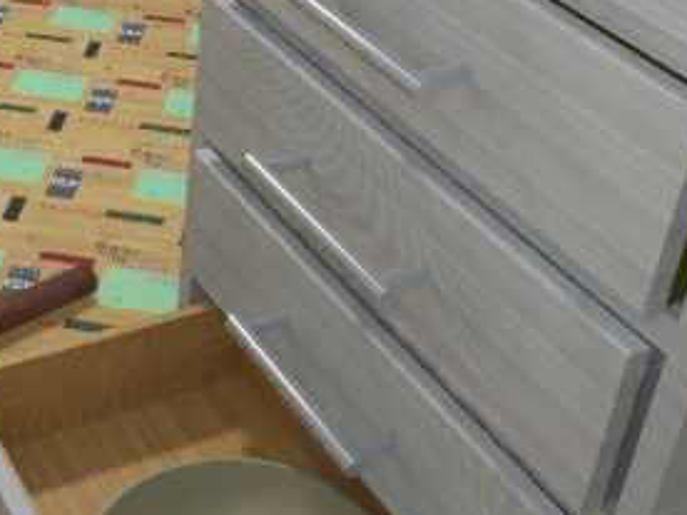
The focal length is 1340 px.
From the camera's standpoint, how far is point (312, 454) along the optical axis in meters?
0.902

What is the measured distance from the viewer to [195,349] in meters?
0.922

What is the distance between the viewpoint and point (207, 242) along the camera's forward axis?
0.845 meters

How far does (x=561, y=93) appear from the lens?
541 millimetres
